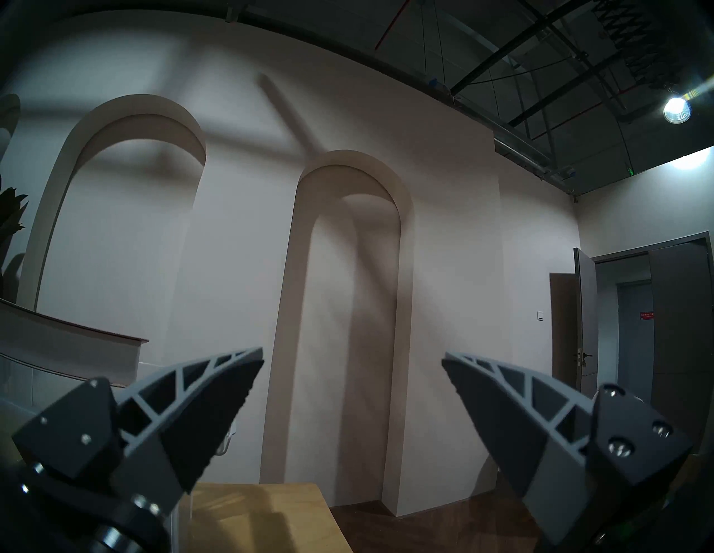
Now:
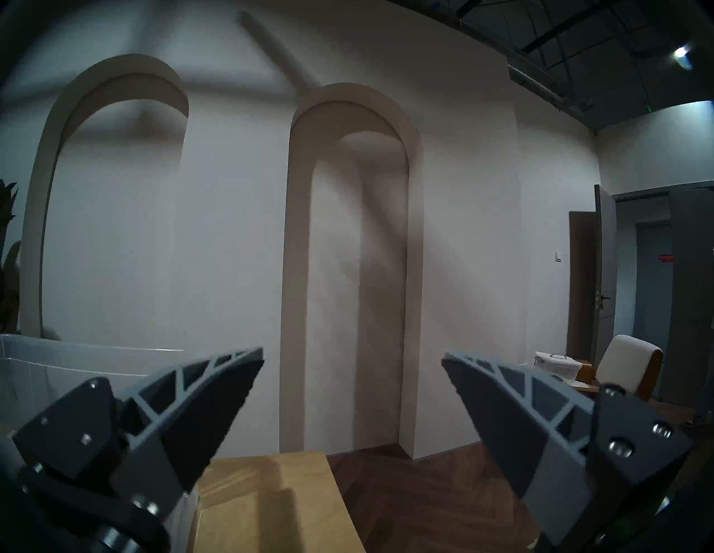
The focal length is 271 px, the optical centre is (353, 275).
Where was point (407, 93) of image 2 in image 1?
[402, 162]
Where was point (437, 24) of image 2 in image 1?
[432, 100]
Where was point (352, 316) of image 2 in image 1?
[340, 365]
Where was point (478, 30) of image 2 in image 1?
[469, 106]
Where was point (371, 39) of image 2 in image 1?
[373, 112]
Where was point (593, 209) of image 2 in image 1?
[572, 270]
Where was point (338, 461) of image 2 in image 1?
hidden
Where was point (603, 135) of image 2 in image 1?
[584, 201]
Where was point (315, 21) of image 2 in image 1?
[325, 91]
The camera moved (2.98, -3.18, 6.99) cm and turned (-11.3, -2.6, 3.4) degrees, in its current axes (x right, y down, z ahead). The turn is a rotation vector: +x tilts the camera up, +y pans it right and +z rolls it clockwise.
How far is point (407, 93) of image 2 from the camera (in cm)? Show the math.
Same point in image 1: (402, 162)
Lens distortion: too large to triangulate
Depth ≈ 154.8 cm
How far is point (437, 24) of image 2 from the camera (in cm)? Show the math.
Same point in image 1: (432, 100)
Lens distortion: too large to triangulate
Depth ≈ 165.3 cm
